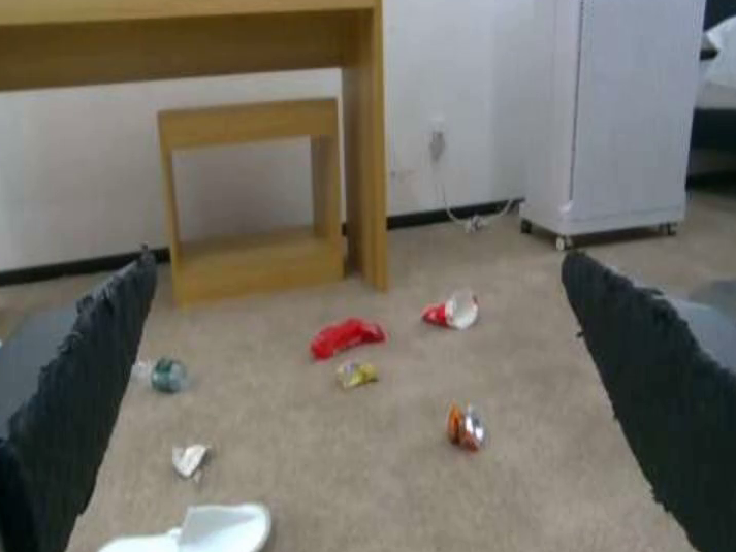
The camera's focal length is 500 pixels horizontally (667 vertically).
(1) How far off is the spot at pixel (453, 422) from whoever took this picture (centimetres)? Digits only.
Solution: 95.7
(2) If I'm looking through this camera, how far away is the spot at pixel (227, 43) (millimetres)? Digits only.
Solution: 1678
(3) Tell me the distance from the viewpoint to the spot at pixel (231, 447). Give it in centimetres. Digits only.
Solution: 97.3
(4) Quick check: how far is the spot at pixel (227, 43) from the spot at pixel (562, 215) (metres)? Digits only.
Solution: 1.332
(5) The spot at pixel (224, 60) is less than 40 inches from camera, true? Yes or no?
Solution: No.
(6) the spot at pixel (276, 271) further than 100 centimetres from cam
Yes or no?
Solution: Yes.
